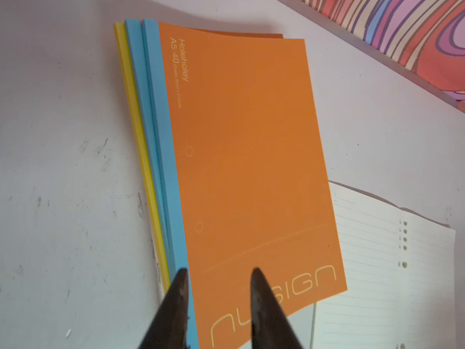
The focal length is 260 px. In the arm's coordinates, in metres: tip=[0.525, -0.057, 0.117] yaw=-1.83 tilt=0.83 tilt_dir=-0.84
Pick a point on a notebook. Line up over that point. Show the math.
Notebook: at (383, 326)
Where the gripper would land: (152, 246)
Error right in the image ~ 0.275 m
Error up in the image ~ -0.109 m
Image right, in the arm's axes = (cos(yaw), sin(yaw)) = (cos(-1.83), sin(-1.83)) = (-0.256, -0.967)
Image up, in the arm's axes = (-sin(yaw), cos(yaw)) = (0.967, -0.256)
Move = error right * image right + error up * image up = 0.275 * (-0.256, -0.967) + (-0.109) * (0.967, -0.256) = (-0.176, -0.238) m
Goal = tip + move = (0.525, -0.057) + (-0.176, -0.238) = (0.349, -0.295) m
Distance to move = sqrt((-0.176)**2 + (-0.238)**2) = 0.296 m
Already lined up (within 0.02 m)? 0.296 >= 0.02, so no
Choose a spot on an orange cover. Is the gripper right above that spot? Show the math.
Orange cover: at (255, 196)
Where the gripper would land: (152, 246)
Error right in the image ~ 0.078 m
Error up in the image ~ 0.028 m
Image right, in the arm's axes = (cos(yaw), sin(yaw)) = (cos(-1.83), sin(-1.83)) = (-0.256, -0.967)
Image up, in the arm's axes = (-sin(yaw), cos(yaw)) = (0.967, -0.256)
Move = error right * image right + error up * image up = 0.078 * (-0.256, -0.967) + 0.028 * (0.967, -0.256) = (0.007, -0.083) m
Goal = tip + move = (0.525, -0.057) + (0.007, -0.083) = (0.532, -0.140) m
Distance to move = sqrt(0.007**2 + (-0.083)**2) = 0.083 m
Lined up (within 0.02 m)? 0.083 >= 0.02, so no
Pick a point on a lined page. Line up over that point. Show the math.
Lined page: at (355, 318)
Where the gripper would land: (152, 246)
Error right in the image ~ 0.225 m
Error up in the image ~ -0.091 m
Image right, in the arm's axes = (cos(yaw), sin(yaw)) = (cos(-1.83), sin(-1.83)) = (-0.256, -0.967)
Image up, in the arm's axes = (-sin(yaw), cos(yaw)) = (0.967, -0.256)
Move = error right * image right + error up * image up = 0.225 * (-0.256, -0.967) + (-0.091) * (0.967, -0.256) = (-0.146, -0.194) m
Goal = tip + move = (0.525, -0.057) + (-0.146, -0.194) = (0.379, -0.251) m
Distance to move = sqrt((-0.146)**2 + (-0.194)**2) = 0.243 m
Already lined up (within 0.02 m)? 0.243 >= 0.02, so no
